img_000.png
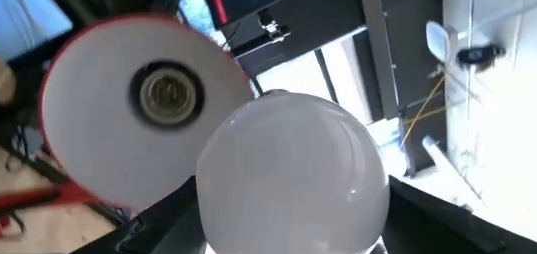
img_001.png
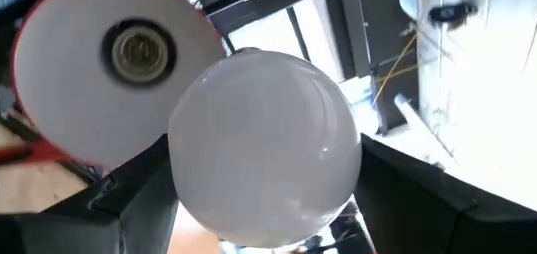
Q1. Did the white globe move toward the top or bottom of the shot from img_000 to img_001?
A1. top

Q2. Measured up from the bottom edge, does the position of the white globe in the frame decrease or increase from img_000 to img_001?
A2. increase

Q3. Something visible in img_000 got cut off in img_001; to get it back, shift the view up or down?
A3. up

